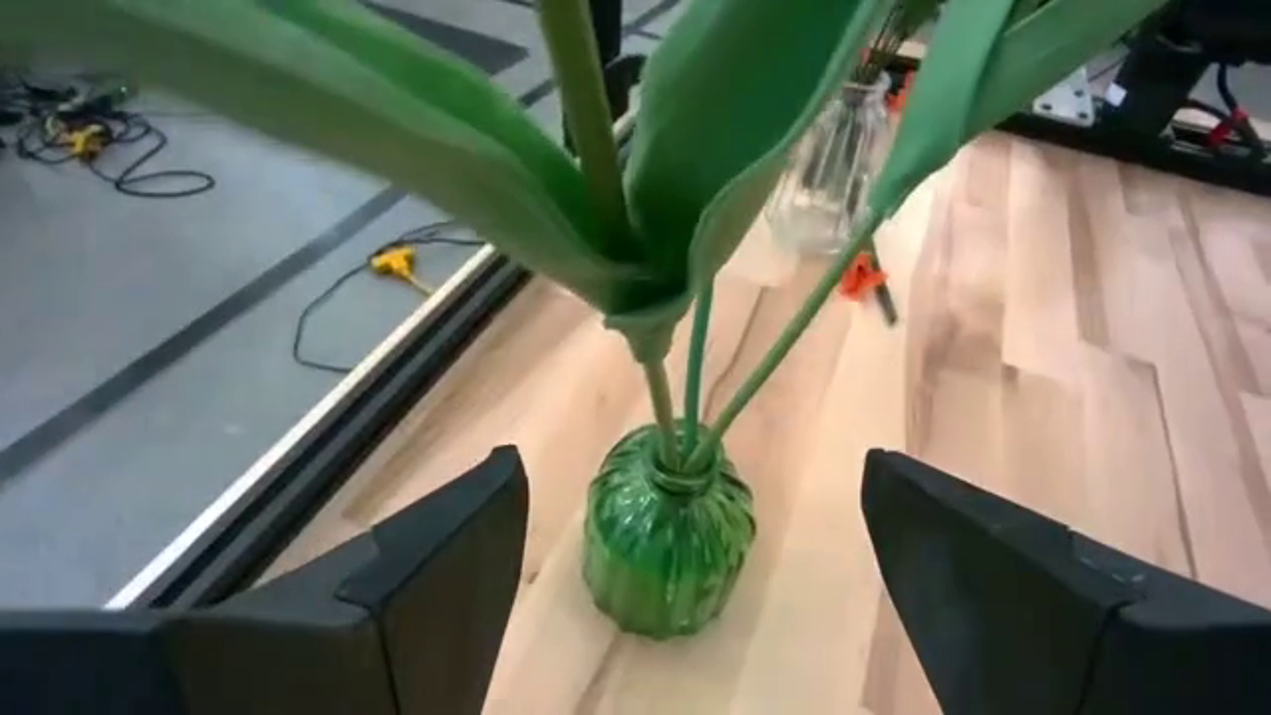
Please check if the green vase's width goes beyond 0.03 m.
yes
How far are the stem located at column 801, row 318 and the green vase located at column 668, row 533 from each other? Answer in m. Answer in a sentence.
Taking depth into account, the stem located at column 801, row 318 and the green vase located at column 668, row 533 are 0.087 m apart.
